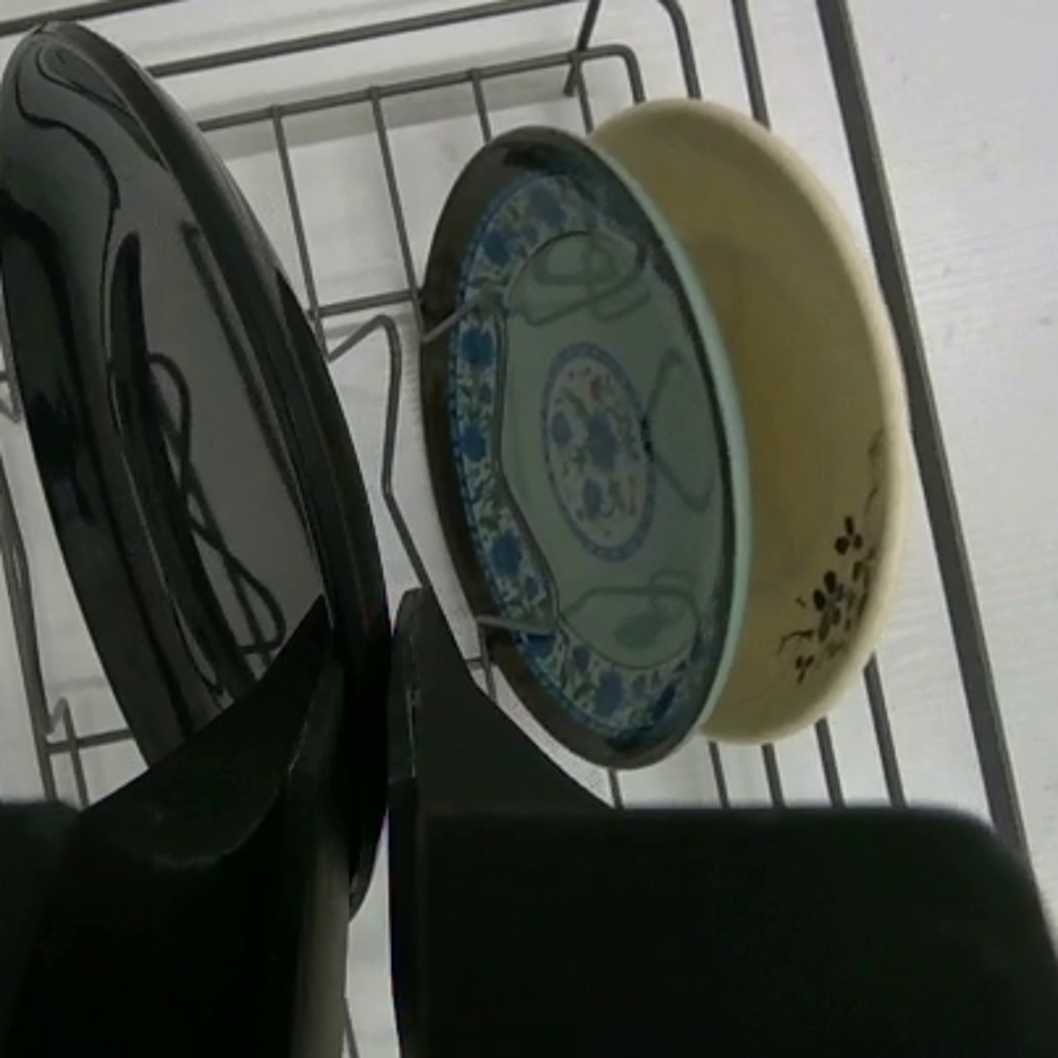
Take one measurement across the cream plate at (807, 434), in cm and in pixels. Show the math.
Real size ≈ 12.2 cm
Opposite edges: (720, 105), (831, 707)
Size in pixels = √((831 − 720)² + (707 − 105)²) = 612 px
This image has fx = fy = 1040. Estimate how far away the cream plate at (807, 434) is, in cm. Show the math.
Depth = focal length × real size ÷ size in pixels = 1040 × 12.2 ÷ 612 = 20.7 cm
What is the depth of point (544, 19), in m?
0.328
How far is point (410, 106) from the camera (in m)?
0.328
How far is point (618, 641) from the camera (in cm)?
25.3
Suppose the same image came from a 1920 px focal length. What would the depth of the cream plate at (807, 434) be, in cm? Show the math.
Depth = focal length × real size ÷ size in pixels = 1920 × 12.2 ÷ 612 = 38.3 cm
